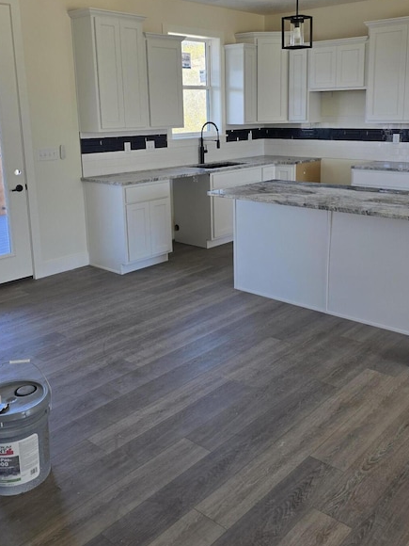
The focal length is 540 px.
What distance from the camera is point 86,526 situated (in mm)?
2184

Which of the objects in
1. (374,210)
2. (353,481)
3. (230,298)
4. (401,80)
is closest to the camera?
(353,481)

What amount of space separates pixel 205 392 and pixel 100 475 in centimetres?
81

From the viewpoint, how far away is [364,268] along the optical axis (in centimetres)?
380

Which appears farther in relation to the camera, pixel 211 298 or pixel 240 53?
pixel 240 53

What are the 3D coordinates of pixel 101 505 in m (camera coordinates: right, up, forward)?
(-0.41, -0.93, 2.29)

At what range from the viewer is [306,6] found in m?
6.18

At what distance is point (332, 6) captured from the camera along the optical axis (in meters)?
6.18

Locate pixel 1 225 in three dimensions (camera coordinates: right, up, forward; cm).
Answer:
(-177, 42, 476)

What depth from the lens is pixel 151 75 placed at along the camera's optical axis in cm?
534

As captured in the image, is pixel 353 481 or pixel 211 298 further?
pixel 211 298

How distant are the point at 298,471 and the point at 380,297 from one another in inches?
67.2

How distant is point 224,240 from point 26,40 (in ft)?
9.58

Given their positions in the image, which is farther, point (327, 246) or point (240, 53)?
point (240, 53)

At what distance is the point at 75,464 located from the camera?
254 cm

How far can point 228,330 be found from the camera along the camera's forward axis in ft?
12.7

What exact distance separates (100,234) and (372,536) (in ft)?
12.7

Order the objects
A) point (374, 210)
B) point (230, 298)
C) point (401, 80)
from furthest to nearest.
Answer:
point (401, 80)
point (230, 298)
point (374, 210)

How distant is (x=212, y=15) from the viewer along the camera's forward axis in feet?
20.2

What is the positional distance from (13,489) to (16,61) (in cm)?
358

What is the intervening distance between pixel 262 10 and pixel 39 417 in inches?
229

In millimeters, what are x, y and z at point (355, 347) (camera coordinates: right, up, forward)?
(976, -476, 3554)

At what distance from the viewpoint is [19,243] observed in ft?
16.2
